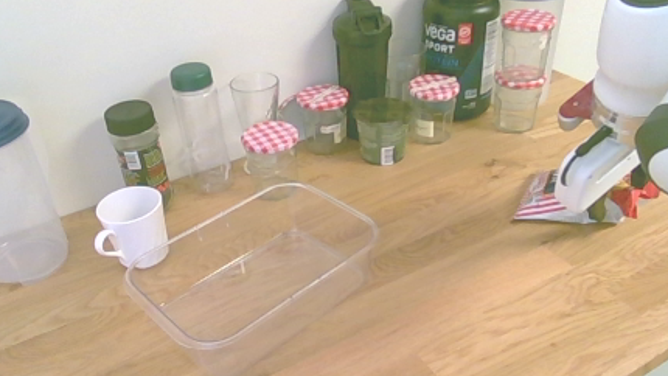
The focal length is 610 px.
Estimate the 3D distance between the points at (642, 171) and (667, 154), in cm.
31.1
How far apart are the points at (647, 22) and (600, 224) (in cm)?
31.7
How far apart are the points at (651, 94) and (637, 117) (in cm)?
3.2
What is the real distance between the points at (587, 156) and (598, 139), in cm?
2.0
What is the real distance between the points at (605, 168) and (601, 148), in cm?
2.3
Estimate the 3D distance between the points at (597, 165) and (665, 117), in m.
0.156
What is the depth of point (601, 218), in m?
0.752
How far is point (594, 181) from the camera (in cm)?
65.0
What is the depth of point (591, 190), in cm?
66.1
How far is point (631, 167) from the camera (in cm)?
68.3
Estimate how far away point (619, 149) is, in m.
0.637
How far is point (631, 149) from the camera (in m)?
0.660
